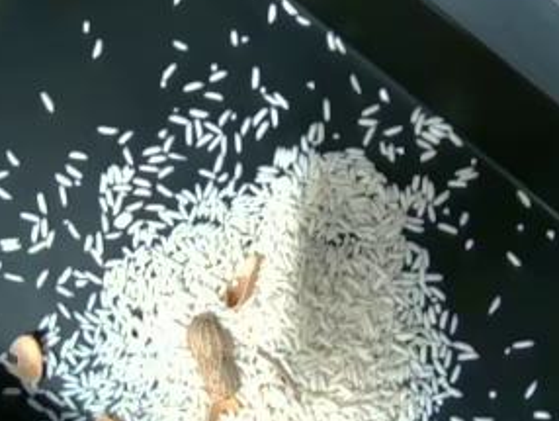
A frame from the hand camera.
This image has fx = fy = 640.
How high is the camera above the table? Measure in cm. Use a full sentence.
The camera is 21 cm above the table.
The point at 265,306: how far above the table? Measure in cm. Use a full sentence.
Relative to the table, the height of the point at 265,306 is 0 cm.
